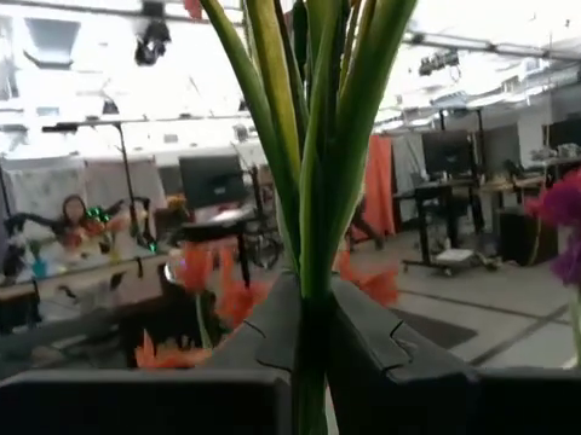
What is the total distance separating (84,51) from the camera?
12.575ft

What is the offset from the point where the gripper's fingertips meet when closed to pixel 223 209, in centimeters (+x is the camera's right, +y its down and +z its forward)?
(-55.8, -8.3, 308.2)

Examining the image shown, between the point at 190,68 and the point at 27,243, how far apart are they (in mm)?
2820

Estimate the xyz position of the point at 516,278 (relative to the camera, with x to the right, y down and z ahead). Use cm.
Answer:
(202.5, 55.1, 357.4)

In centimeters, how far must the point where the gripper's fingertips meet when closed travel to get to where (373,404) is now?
5.0

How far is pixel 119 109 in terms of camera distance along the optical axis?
4093mm

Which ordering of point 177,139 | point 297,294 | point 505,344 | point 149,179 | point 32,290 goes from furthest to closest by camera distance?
point 177,139 → point 149,179 → point 505,344 → point 32,290 → point 297,294

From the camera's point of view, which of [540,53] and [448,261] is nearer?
[448,261]

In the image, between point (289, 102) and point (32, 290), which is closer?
point (289, 102)

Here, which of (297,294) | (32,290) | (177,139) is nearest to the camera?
(297,294)

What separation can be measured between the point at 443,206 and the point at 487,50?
77.43 inches

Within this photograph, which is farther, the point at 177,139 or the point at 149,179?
the point at 177,139

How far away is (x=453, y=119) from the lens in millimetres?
4721

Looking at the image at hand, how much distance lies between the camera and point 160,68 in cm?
423.1

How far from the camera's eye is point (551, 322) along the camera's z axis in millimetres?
2657

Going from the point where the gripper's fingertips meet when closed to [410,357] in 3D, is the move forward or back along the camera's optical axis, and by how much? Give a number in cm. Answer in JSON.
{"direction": "back", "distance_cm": 4.8}

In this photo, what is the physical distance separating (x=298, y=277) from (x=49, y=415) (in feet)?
0.220

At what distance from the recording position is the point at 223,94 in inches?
179.73

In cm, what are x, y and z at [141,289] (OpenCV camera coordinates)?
(-102.6, 49.4, 263.7)

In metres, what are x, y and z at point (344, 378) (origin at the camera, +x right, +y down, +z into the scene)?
(0.010, 0.031, 0.076)

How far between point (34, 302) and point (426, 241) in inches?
140.79

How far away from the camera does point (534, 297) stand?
3078mm

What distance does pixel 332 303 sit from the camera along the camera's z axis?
0.285ft

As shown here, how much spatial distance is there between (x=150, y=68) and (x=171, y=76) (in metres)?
0.230

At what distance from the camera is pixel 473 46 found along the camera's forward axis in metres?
4.568

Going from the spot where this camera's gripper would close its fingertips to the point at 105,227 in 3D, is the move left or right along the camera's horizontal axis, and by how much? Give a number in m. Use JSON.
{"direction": "left", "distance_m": 1.296}

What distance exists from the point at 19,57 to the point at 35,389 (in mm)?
4662
